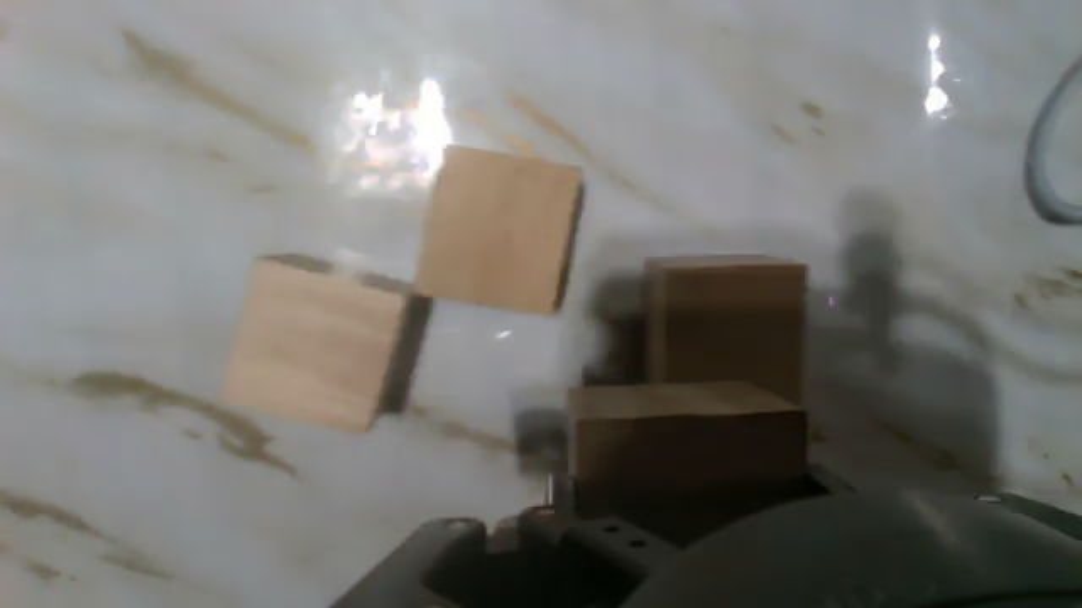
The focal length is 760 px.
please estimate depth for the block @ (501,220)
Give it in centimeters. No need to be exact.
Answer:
28
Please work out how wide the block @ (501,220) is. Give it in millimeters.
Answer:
53
